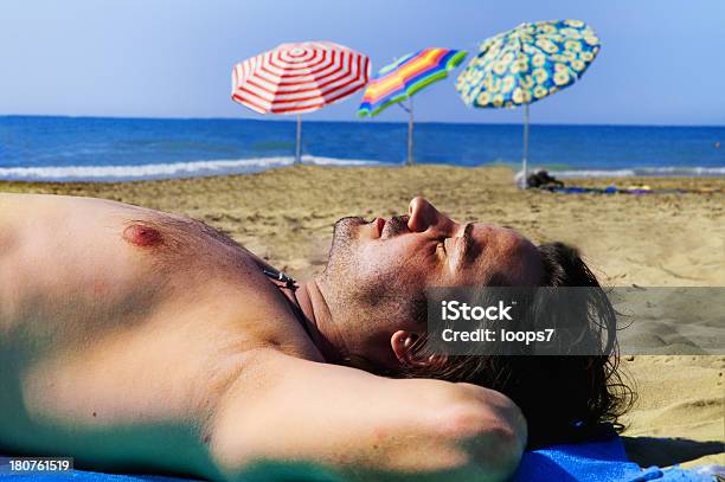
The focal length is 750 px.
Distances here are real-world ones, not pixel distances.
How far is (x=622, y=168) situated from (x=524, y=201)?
1376 centimetres

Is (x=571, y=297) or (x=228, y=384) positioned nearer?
(x=228, y=384)

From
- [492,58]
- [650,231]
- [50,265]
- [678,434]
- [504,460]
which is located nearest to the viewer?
[504,460]

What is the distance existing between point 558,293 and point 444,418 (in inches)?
35.8

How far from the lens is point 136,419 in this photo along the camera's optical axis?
1.71 meters

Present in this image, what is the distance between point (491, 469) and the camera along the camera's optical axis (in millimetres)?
1492

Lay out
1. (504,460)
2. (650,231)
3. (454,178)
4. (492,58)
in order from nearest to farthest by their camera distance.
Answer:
1. (504,460)
2. (650,231)
3. (492,58)
4. (454,178)

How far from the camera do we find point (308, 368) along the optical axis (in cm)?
165

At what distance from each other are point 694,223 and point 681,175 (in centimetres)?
1289

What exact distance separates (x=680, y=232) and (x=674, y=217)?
1406mm

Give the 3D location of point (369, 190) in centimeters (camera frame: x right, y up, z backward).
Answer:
(11, 87, -1279)

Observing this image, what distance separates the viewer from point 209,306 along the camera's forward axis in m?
1.88

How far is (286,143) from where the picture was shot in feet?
103

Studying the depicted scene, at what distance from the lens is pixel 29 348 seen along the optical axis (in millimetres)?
1810

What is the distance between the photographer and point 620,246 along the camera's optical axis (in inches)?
254

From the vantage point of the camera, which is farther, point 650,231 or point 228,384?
point 650,231

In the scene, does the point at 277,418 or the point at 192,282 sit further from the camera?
the point at 192,282

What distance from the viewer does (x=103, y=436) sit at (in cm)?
178

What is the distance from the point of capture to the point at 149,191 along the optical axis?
40.5ft

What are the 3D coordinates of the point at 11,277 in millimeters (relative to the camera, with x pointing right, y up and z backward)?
(-887, -93, -1883)

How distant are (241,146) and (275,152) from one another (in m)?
2.83

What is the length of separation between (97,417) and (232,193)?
10283 mm

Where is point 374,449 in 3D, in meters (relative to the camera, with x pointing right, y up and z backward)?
(0.02, -0.41, -1.46)
